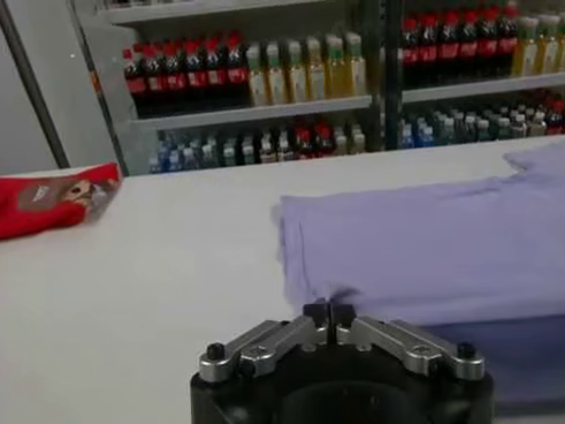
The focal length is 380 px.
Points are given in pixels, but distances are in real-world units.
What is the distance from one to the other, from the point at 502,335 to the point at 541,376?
40mm

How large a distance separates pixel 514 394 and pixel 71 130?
233.9 centimetres

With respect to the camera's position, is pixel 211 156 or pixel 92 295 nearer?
pixel 92 295

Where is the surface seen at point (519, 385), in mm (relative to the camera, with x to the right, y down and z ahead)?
(170, 124, 258)

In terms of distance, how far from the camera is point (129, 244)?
1.645 feet

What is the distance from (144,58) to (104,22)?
0.514 ft

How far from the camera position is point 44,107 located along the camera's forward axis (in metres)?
2.019

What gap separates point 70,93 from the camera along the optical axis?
6.657 ft

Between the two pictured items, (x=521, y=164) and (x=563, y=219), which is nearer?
(x=563, y=219)

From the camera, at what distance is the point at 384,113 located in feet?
4.322

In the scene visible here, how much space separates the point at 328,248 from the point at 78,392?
10.67 inches

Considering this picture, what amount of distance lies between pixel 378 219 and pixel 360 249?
2.57 inches

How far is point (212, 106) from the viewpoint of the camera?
4.604 ft

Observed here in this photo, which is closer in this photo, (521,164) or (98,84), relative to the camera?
(521,164)

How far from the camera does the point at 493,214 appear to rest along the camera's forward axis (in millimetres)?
451

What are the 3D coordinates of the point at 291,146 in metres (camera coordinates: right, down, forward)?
(0.038, -0.256, 1.508)

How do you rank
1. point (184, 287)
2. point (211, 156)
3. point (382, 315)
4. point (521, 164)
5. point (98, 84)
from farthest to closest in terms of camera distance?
point (211, 156) > point (98, 84) > point (521, 164) > point (184, 287) > point (382, 315)

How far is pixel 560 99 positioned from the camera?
1.481 metres

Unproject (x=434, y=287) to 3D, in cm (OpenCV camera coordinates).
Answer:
(14.6, 7.2, 35.4)

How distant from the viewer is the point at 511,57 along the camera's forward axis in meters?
1.349

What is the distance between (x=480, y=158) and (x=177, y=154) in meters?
1.187

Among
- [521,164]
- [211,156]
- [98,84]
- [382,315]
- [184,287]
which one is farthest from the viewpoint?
[211,156]

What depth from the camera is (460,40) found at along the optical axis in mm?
1318
